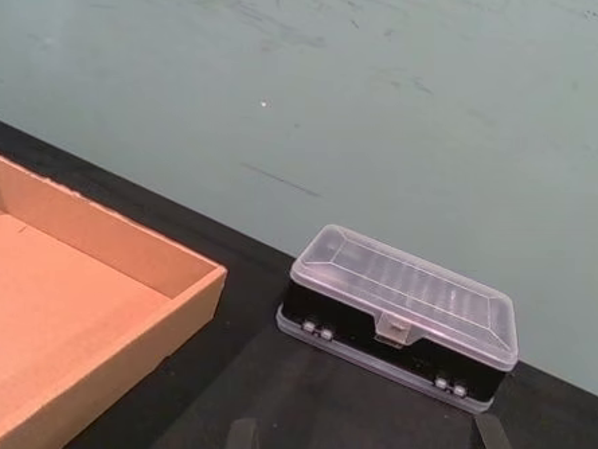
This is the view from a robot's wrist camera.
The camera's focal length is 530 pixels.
> What's the distance from my viewpoint to the spot at column 460, row 238?
That's 66.2 centimetres.
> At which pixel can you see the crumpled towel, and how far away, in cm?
There isn't a crumpled towel in this view.
> Where in the image do you see the case, and how far from the camera (in cm)?
column 402, row 317, 33.2 centimetres
> Find any box. Give the pixel, then the depth in cm.
column 98, row 226, 35.9 centimetres
